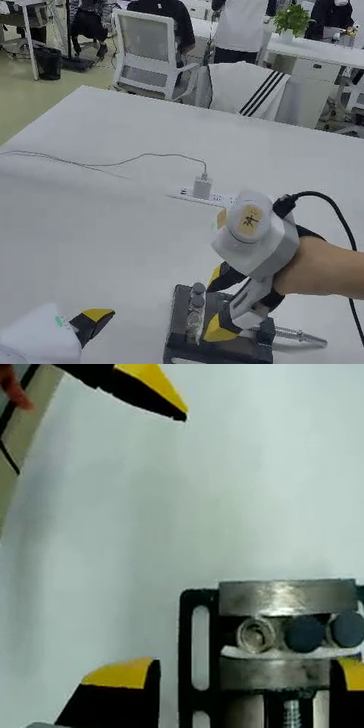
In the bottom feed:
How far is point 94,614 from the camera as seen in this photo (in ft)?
0.73

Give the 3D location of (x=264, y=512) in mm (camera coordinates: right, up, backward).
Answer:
(62, 25, -224)

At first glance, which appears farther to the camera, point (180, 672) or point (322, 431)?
point (322, 431)

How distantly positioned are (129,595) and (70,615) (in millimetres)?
52

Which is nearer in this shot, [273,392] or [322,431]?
[322,431]

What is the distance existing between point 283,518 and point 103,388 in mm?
155

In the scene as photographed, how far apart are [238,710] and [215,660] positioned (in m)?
0.04

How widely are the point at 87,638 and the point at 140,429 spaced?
0.19 m

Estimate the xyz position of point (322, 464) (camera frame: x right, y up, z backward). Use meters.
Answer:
(0.115, 0.067, -0.229)

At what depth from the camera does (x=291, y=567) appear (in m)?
0.21

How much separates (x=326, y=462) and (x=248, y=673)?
0.595 ft

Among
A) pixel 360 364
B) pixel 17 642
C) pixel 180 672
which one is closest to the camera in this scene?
pixel 180 672

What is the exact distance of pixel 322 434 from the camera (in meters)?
0.24

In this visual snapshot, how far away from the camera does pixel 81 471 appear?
0.880 feet

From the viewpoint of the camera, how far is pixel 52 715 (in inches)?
7.89

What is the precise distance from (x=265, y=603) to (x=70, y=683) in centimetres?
15.8

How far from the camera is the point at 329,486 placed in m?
0.22

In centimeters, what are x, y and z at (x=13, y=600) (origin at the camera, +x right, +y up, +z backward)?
(-14.8, -5.0, -23.8)

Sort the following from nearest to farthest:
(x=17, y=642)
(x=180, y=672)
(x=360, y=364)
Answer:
(x=180, y=672), (x=17, y=642), (x=360, y=364)

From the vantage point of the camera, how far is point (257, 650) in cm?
14.7

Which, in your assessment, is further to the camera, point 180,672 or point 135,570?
point 135,570

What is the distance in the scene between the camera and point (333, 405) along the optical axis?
0.25 meters

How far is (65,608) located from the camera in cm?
22.7
